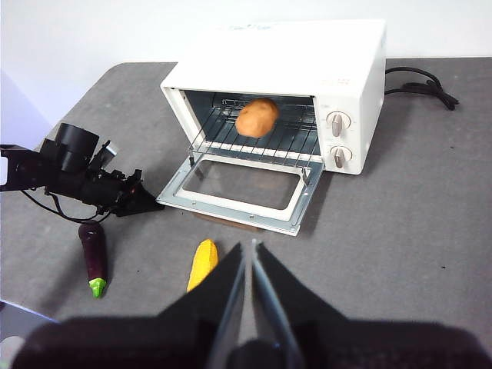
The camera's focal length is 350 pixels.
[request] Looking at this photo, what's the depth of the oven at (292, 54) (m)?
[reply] 0.593 m
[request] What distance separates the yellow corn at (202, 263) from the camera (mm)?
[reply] 573 mm
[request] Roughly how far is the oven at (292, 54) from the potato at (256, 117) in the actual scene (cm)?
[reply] 12.1 cm
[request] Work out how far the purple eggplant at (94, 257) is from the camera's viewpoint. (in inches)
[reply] 25.3 in
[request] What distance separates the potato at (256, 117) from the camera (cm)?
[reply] 61.2 cm
